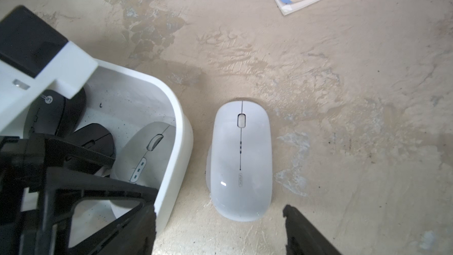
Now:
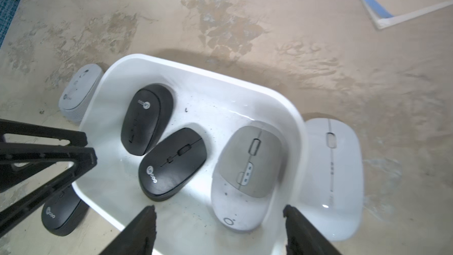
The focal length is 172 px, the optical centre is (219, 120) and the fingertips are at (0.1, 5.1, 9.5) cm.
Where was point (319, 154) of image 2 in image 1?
[231, 135]
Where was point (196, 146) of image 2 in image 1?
[101, 142]
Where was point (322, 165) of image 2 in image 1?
[234, 145]
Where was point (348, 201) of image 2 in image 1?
[257, 178]
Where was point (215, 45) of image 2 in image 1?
[139, 40]
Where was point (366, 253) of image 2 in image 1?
[283, 228]
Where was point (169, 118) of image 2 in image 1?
[82, 114]
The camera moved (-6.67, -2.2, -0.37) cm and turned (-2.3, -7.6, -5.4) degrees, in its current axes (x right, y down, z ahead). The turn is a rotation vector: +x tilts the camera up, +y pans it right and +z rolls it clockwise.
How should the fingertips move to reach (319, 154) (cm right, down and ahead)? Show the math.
Match in image 1: (231, 135)
Lens distortion: small
With the camera's turn undone = (231, 135) rotated by (2.3, 7.6, 5.4) degrees = (253, 130)
Disparity in x = 253 − 319 = -66 px
Pixels from centre = 253 − 219 = 34 px
Depth = (focal length × move right − pixels from centre × move ahead) / disparity = (172 × (-6.67) − 34 × (-0.37)) / (-66) = (-1147.24 − (-12.58)) / (-66) = -1134.66 / (-66) = 17.2 cm
Right of the camera ≈ 10.0 cm
Down from the camera ≈ 3.2 cm
From the fingertips = (right, down, depth) − fingertips = (10.0, 3.2, 17.2) − (0.1, 5.1, 9.5) = (9.9, -1.9, 7.7) cm
Between the fingers? no
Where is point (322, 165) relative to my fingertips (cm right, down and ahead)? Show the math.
Match in image 1: (234, 145)
Lens distortion: small
With the camera's turn undone = (234, 145) rotated by (2.3, 7.6, 5.4) degrees = (255, 141)
Disparity in x = 255 − 322 = -67 px
Pixels from centre = 255 − 219 = 36 px
Depth = (focal length × move right − pixels from centre × move ahead) / disparity = (172 × (-6.67) − 36 × (-0.37)) / (-67) = (-1147.24 − (-13.32)) / (-67) = -1133.92 / (-67) = 16.9 cm
Right of the camera ≈ 10.1 cm
Down from the camera ≈ 4.2 cm
From the fingertips = (right, down, depth) − fingertips = (10.1, 4.2, 16.9) − (0.1, 5.1, 9.5) = (10.0, -0.9, 7.4) cm
Between the fingers? no
